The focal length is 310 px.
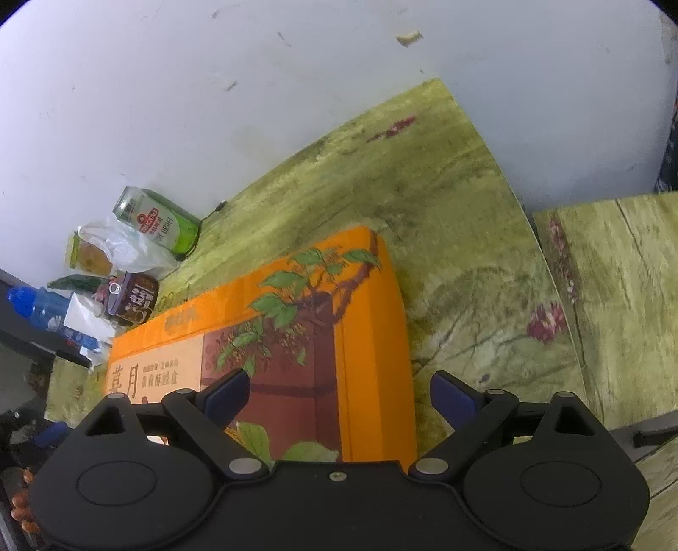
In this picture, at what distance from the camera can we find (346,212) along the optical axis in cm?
30.9

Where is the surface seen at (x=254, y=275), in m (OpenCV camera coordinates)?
(-0.068, -0.018, 0.248)

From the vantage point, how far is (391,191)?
0.932 feet

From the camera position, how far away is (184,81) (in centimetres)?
30.0

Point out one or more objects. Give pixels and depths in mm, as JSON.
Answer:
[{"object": "white wall", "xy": [212, 85], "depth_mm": 315}, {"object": "green beer can", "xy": [159, 225], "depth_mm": 460}, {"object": "orange gift box", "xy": [297, 339], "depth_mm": 200}]

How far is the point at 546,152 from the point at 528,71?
0.522 feet

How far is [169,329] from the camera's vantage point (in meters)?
0.285

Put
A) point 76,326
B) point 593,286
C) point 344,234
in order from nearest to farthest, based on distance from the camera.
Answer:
point 344,234
point 593,286
point 76,326

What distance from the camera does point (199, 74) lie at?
298 millimetres

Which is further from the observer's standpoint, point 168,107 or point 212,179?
point 212,179

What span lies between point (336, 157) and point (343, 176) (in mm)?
43

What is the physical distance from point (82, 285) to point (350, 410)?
2.541 feet

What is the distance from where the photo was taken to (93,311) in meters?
0.550

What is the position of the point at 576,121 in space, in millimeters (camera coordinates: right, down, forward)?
(373, -278, 336)

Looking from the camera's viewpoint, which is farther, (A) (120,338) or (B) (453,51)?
(A) (120,338)

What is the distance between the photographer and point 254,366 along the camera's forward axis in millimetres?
212

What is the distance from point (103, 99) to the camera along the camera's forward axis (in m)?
0.288

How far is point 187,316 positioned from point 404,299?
0.647ft
